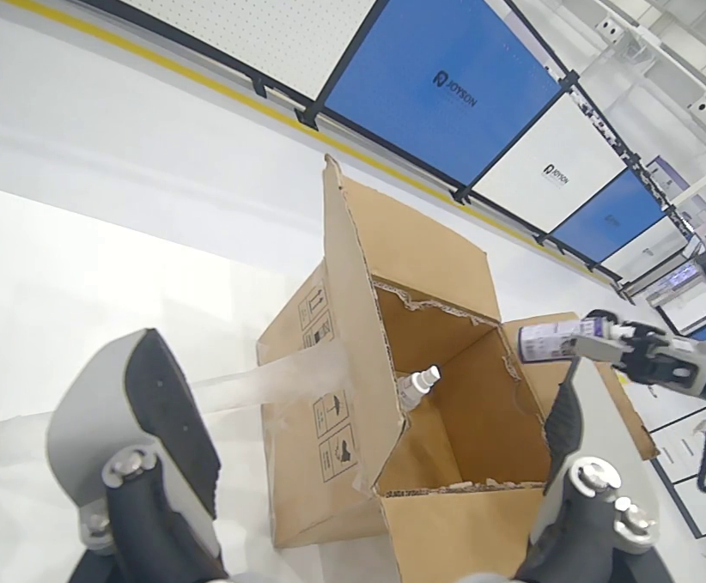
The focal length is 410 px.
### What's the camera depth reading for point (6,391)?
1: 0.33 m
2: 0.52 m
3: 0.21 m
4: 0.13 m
1

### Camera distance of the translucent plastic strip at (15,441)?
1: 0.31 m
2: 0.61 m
1

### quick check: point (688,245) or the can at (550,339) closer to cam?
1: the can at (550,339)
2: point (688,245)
1

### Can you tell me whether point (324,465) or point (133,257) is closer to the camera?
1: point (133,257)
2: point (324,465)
2

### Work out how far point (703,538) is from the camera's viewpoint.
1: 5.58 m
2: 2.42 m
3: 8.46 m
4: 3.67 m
2

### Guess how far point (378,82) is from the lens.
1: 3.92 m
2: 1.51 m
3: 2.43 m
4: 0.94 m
3

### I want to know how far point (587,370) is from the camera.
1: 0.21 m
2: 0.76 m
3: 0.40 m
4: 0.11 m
4

